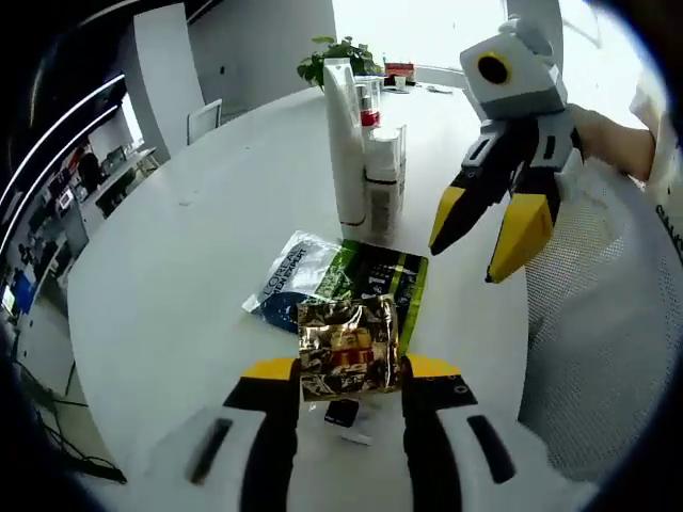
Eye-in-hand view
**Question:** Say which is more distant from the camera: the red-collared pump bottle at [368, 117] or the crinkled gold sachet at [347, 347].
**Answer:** the red-collared pump bottle

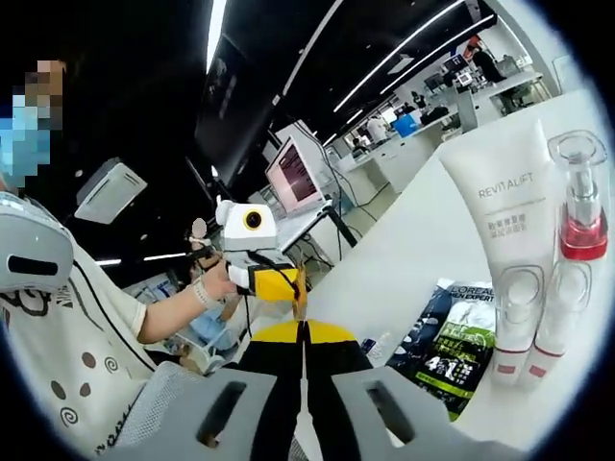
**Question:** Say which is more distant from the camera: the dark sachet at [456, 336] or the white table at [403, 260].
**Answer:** the white table

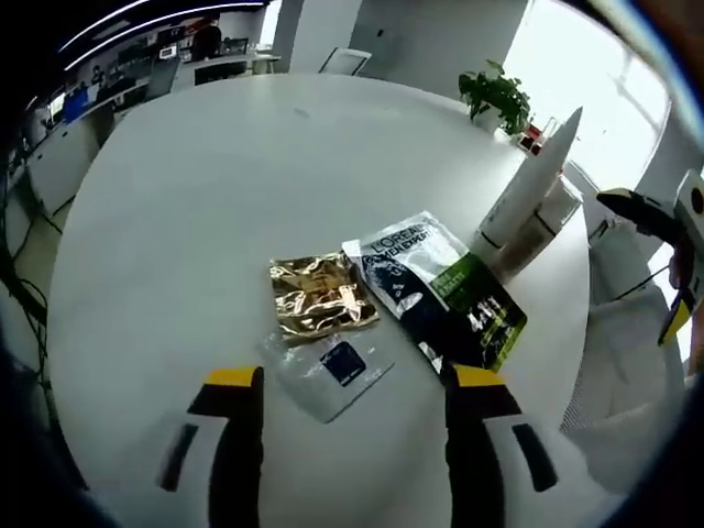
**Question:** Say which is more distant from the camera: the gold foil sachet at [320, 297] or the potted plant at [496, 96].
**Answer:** the potted plant

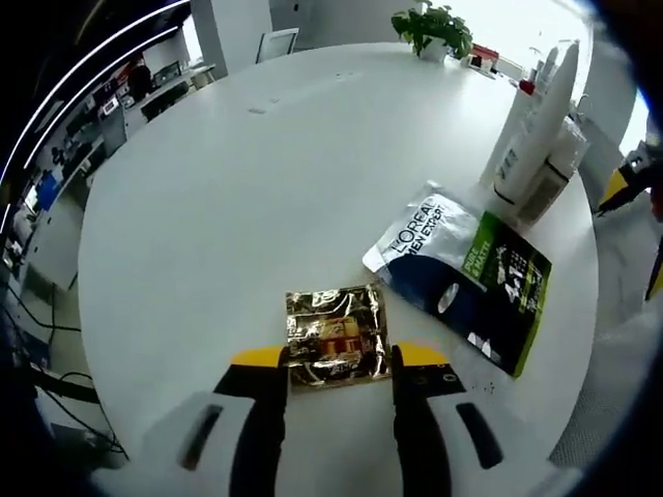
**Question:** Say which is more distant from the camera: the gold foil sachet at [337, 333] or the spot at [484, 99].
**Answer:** the spot at [484, 99]

